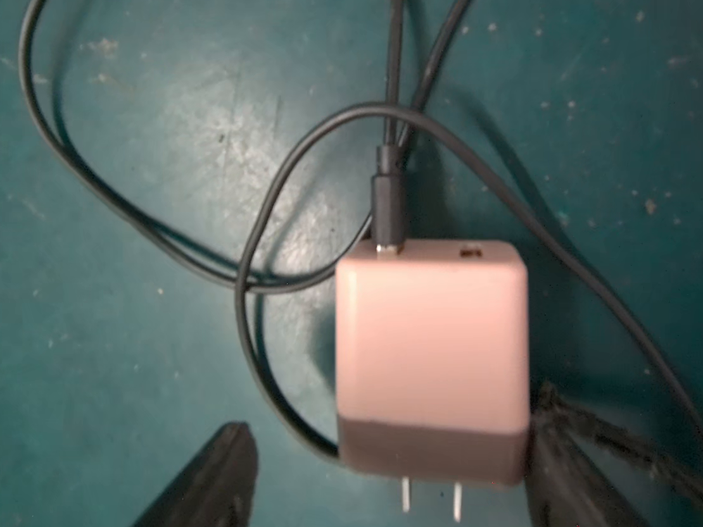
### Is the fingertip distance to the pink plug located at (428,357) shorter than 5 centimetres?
yes

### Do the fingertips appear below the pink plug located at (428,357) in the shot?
yes

